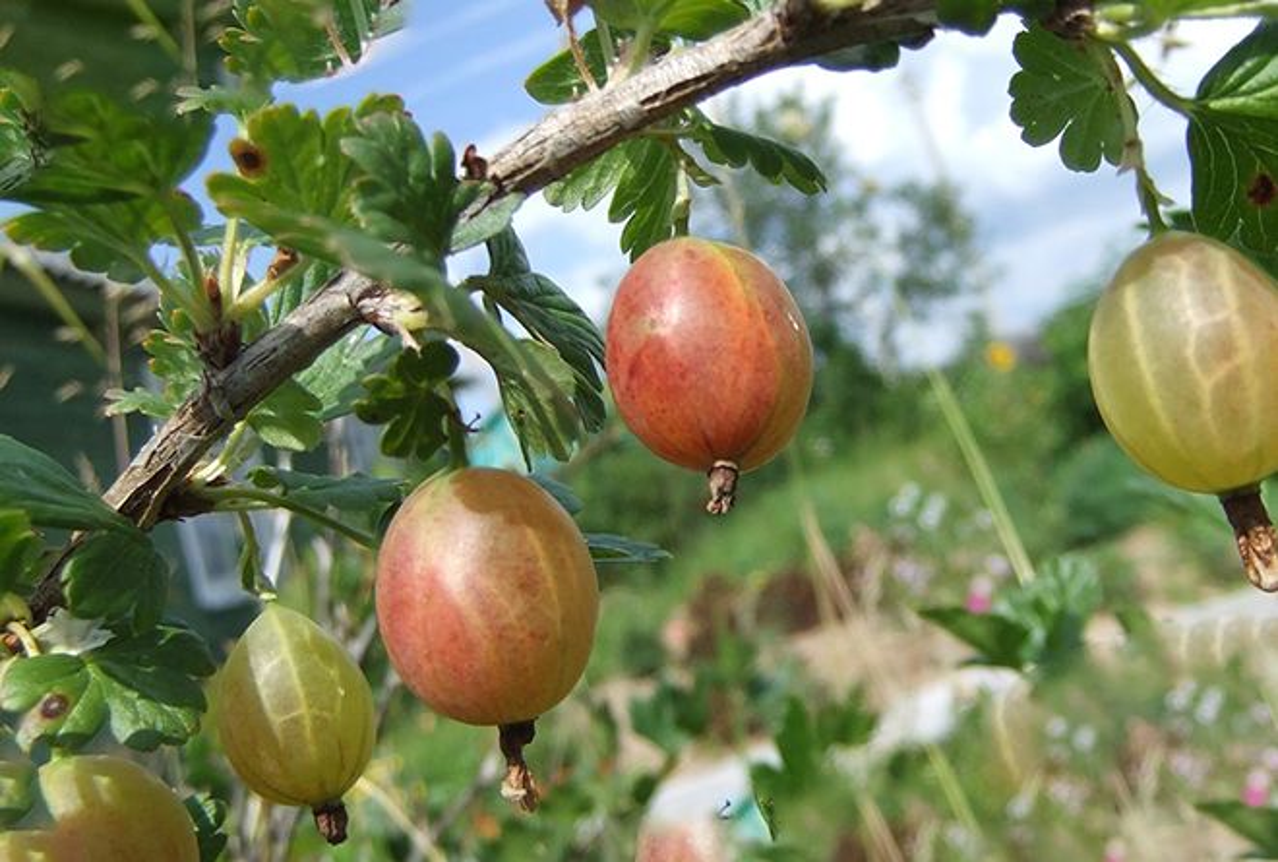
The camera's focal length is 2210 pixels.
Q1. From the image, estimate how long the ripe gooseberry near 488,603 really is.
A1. 28 mm

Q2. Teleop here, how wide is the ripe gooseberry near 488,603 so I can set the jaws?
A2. 18 mm

